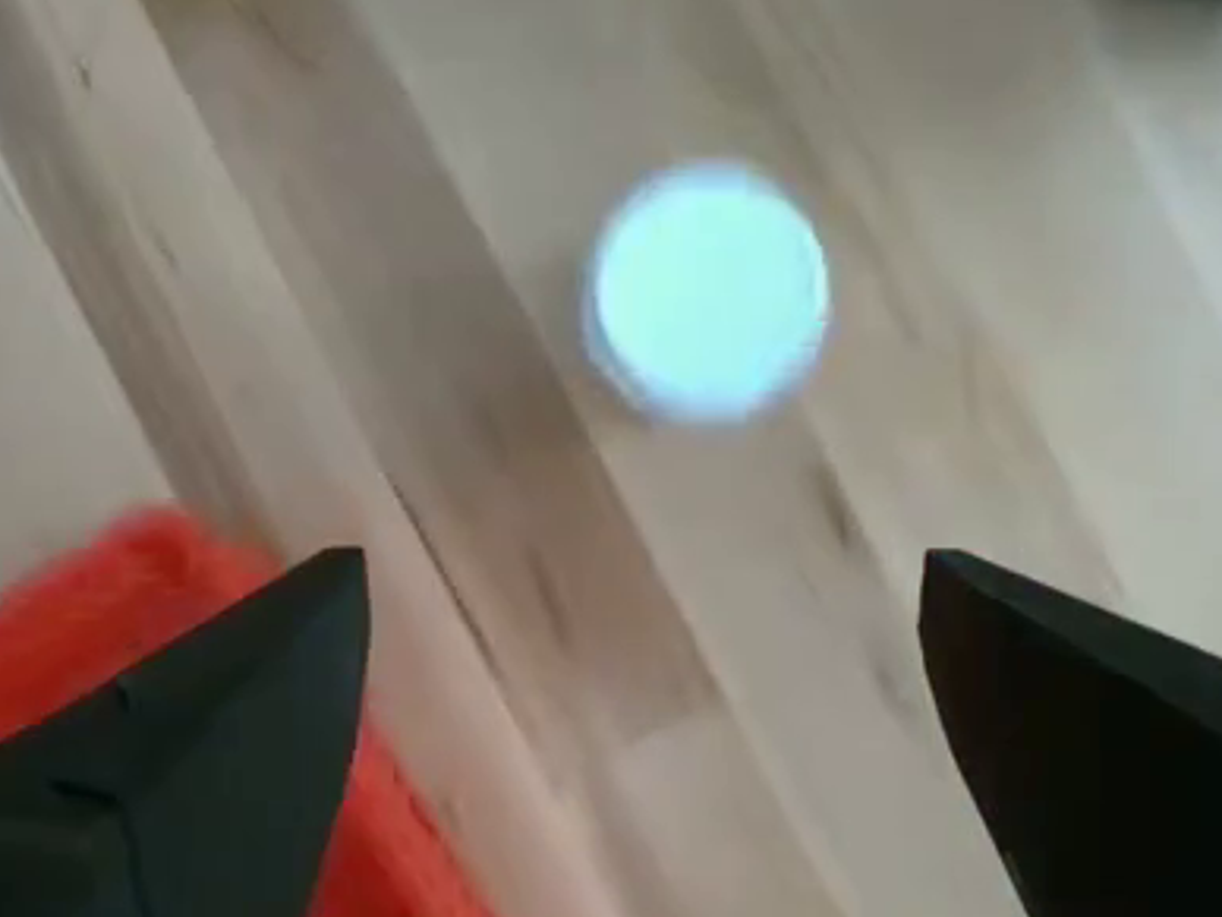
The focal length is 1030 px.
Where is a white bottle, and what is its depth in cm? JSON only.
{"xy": [707, 291], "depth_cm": 15.3}
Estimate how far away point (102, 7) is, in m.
0.229
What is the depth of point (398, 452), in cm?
22.7
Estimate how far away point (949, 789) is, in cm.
22.4
